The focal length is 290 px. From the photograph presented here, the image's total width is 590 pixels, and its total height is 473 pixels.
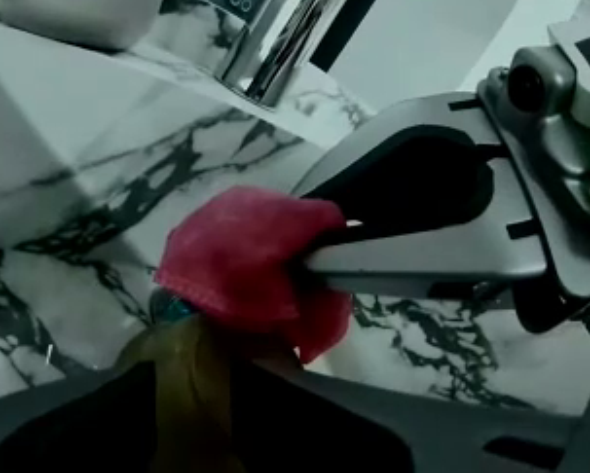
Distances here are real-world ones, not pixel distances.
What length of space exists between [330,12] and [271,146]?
90mm

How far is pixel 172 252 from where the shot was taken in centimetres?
12.0

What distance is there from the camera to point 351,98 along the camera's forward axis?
0.277 m

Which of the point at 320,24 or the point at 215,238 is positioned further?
the point at 320,24

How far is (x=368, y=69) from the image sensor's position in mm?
491

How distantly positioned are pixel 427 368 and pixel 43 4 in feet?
1.197

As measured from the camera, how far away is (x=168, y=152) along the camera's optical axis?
5.41 inches

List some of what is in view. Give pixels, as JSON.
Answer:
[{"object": "amber see-through bowl", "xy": [187, 436]}]

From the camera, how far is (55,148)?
0.334 ft

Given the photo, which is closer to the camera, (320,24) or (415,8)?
(320,24)

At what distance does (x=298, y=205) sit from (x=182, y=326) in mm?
71

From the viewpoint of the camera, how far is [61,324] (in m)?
0.123

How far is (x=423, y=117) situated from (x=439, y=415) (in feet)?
0.422

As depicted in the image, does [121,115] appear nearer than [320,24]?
Yes

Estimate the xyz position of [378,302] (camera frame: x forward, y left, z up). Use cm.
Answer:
(32.2, -8.9, -6.9)

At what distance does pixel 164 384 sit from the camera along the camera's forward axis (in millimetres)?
105

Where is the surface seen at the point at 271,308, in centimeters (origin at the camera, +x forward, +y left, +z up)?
(12.0, 0.9, -2.9)

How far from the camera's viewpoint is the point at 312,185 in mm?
144
